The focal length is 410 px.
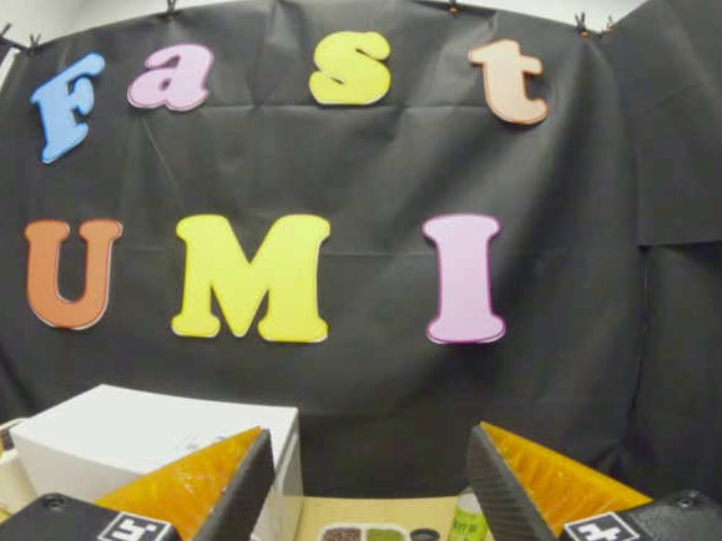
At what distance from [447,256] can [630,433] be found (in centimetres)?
69.6

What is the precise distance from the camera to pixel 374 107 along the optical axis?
87.6 centimetres

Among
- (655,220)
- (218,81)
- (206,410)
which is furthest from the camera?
(218,81)

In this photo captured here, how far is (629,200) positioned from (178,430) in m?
1.10

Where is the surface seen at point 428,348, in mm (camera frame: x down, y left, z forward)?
(189, -145, 835)

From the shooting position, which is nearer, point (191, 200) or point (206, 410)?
point (206, 410)

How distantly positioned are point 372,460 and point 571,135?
1003 mm

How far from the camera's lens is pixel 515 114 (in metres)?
0.86

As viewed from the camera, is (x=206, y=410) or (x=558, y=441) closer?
(x=206, y=410)

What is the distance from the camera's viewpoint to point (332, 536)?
55.0 centimetres

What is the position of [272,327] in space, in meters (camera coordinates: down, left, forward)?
(0.140, 0.193, 0.849)

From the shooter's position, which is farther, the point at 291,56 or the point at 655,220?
the point at 291,56

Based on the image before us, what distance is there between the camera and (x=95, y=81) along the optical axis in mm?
817

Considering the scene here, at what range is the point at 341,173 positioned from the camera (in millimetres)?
875

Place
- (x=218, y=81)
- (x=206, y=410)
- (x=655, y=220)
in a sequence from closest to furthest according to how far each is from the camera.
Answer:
(x=206, y=410)
(x=655, y=220)
(x=218, y=81)

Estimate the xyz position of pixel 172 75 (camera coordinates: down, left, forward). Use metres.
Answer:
(-0.574, 0.483, 0.833)

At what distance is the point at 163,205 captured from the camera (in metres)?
0.84

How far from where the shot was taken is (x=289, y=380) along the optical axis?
0.84 meters

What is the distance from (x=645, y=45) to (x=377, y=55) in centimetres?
73.0

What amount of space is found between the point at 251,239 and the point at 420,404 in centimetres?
55.9

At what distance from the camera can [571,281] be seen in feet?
2.73

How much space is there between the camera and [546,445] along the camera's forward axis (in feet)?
2.65

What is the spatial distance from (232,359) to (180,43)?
37.32 inches
